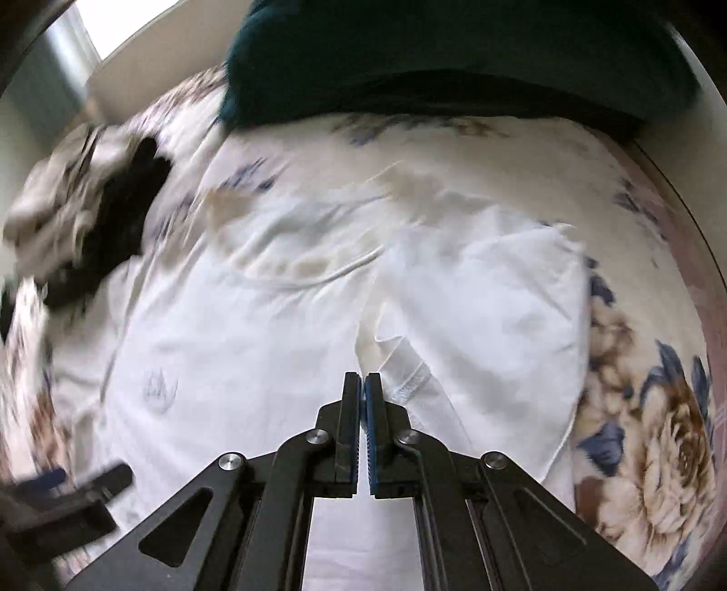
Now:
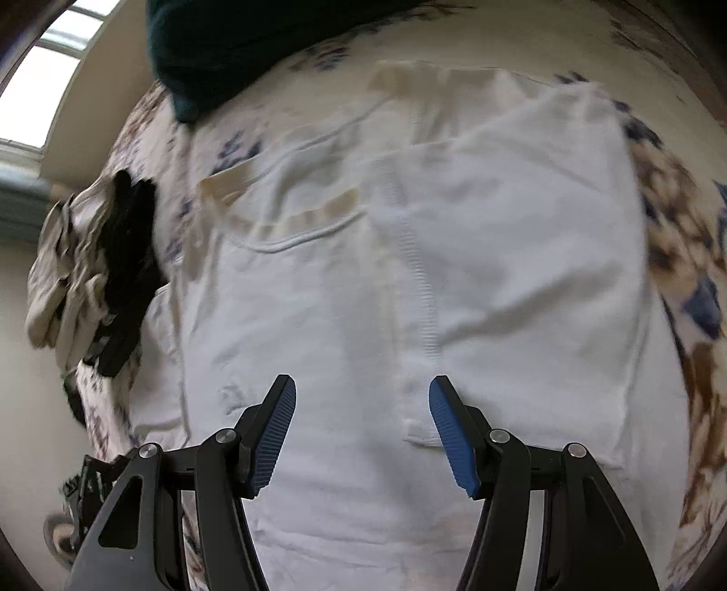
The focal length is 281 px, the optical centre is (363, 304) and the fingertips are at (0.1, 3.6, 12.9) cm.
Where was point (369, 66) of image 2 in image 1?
[389, 157]
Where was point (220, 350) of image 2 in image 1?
[161, 341]
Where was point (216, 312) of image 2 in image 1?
[173, 307]
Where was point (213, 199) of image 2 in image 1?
[213, 208]
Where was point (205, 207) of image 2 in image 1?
[203, 211]
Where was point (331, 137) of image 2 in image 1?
[330, 207]
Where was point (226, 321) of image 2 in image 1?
[178, 320]
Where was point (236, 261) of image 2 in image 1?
[208, 273]
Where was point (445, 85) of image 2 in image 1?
[438, 203]
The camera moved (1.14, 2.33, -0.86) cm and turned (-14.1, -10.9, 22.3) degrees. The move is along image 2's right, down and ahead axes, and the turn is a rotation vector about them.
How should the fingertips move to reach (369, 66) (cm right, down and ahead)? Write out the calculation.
Match in image 1: (389, 157)
Lens distortion: too large to triangulate
Depth ≈ 18.5 cm
Right of the camera ≈ 0.5 cm
Down from the camera ≈ -21.5 cm
From the fingertips = (right, down, depth) - fingertips = (0.5, -21.5, 18.5) - (0.1, 3.6, 12.9) = (0.4, -25.1, 5.6) cm
Between the fingers? no
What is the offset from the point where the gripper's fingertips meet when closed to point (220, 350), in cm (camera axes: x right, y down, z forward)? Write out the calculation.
Match in image 1: (161, 341)
Lens distortion: too large to triangulate
Depth ≈ 21.6 cm
Right of the camera ≈ -12.3 cm
Down from the camera ≈ 4.0 cm
From the fingertips = (right, down, depth) - fingertips = (-12.3, 4.0, 21.6) - (0.1, 3.6, 12.9) = (-12.4, 0.4, 8.7) cm
Between the fingers? no
